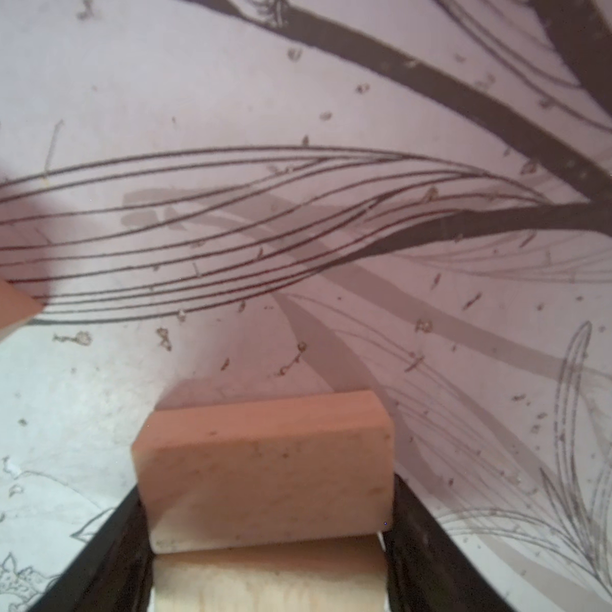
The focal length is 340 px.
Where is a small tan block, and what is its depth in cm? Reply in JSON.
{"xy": [262, 473], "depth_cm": 7.8}
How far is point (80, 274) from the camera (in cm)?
8.4
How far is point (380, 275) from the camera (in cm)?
8.4
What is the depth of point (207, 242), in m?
0.08
